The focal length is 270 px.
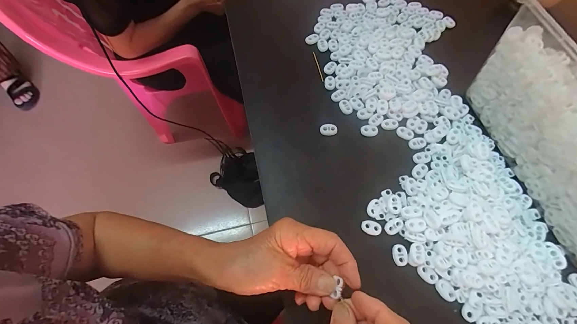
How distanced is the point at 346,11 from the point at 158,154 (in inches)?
70.72

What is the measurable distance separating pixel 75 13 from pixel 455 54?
1.07 m

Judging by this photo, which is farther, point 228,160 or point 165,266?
point 228,160

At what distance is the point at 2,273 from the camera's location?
0.670 ft

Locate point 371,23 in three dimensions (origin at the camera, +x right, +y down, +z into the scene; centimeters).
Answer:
(13.2, -22.0, 42.9)

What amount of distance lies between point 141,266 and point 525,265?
0.40 m

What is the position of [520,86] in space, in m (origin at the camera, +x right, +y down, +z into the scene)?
(0.254, -0.083, 0.297)

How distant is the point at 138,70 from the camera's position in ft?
2.47

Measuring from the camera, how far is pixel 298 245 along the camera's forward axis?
22.8cm

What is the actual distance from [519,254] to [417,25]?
0.35m

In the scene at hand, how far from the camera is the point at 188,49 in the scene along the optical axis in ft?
2.53

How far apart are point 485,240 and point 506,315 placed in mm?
76

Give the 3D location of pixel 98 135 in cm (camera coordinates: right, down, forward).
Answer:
(-124.1, -17.6, 176.7)

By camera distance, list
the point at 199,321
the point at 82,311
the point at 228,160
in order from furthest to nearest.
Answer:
the point at 228,160 → the point at 199,321 → the point at 82,311

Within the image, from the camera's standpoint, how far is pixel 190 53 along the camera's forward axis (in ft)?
2.52

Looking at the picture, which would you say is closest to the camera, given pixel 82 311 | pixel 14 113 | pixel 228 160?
pixel 82 311

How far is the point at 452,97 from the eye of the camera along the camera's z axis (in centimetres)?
37.0

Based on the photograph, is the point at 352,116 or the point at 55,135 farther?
the point at 55,135

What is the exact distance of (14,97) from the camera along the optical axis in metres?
1.31

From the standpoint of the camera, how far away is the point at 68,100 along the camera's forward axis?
1610mm

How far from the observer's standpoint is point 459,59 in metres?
0.54

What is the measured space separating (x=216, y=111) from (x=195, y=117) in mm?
100

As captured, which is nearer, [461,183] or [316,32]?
[461,183]
